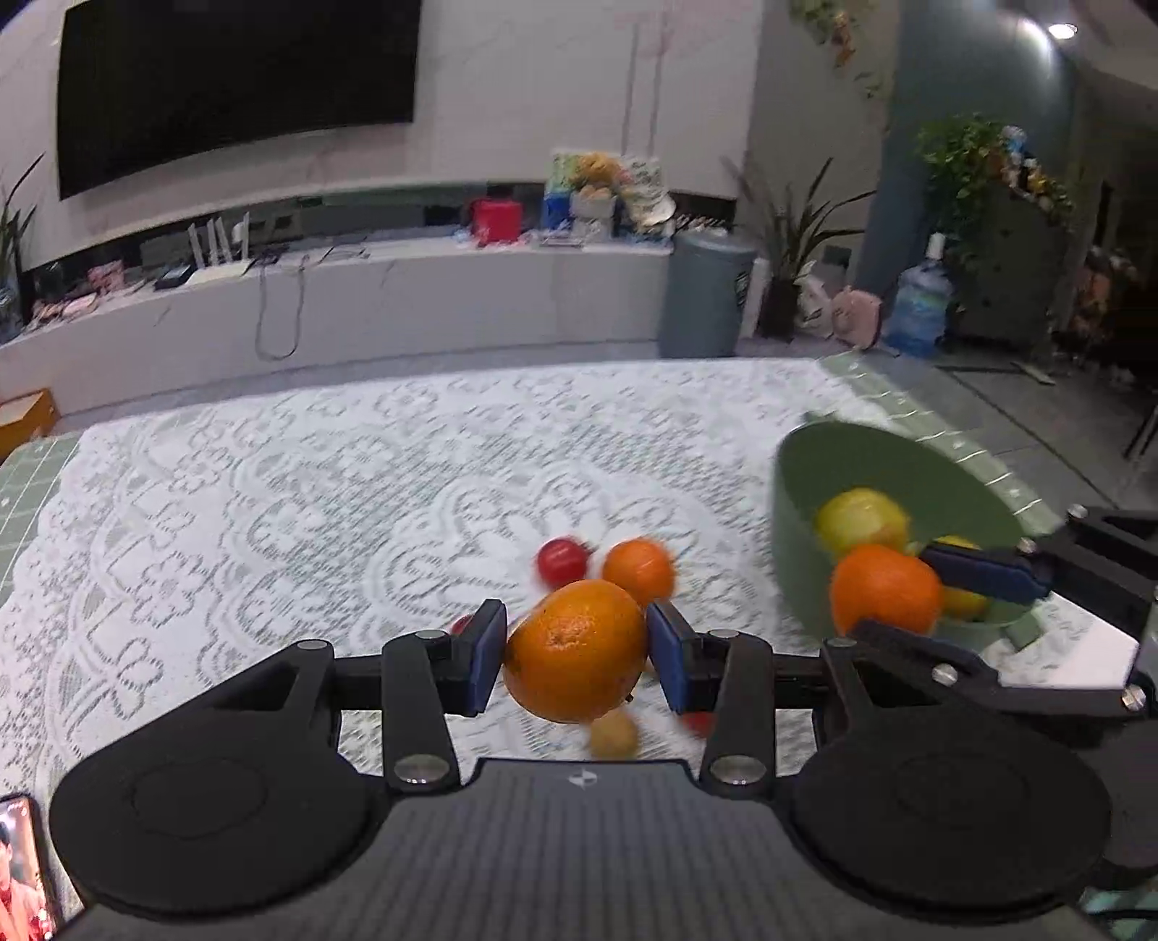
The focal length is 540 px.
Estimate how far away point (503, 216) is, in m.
1.48
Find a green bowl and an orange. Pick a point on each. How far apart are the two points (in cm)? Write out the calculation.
Green bowl: pixel (826, 459), depth ~ 36.4 cm
Orange: pixel (577, 655), depth ~ 13.2 cm
Offset in the image plane ~ 18.8 cm
Depth offset = 36.4 - 13.2 = 23.2 cm
Distance = sqrt(offset in the image plane**2 + depth offset**2) = sqrt(18.8**2 + 23.2**2) = 29.9 cm
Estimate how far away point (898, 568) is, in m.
0.17
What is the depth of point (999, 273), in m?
2.04
